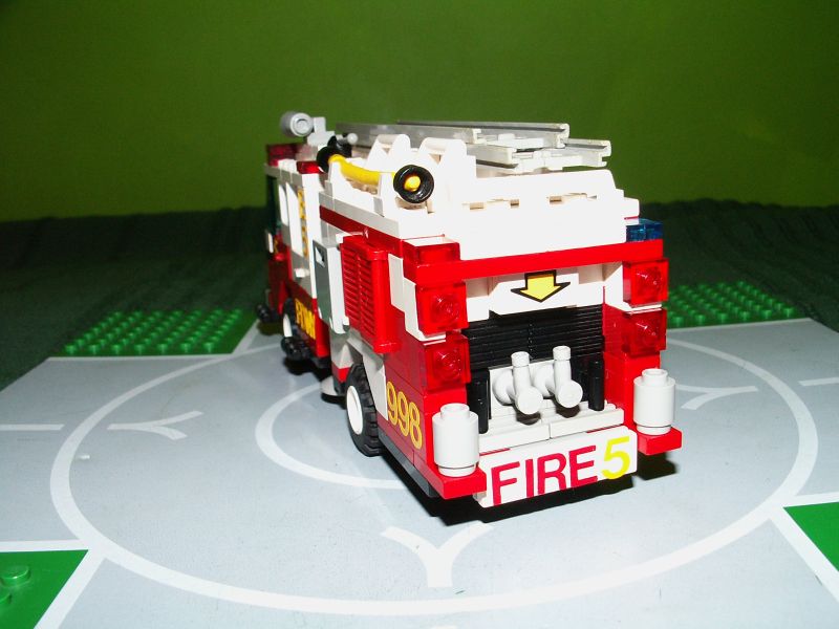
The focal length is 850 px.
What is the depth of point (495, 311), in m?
0.197
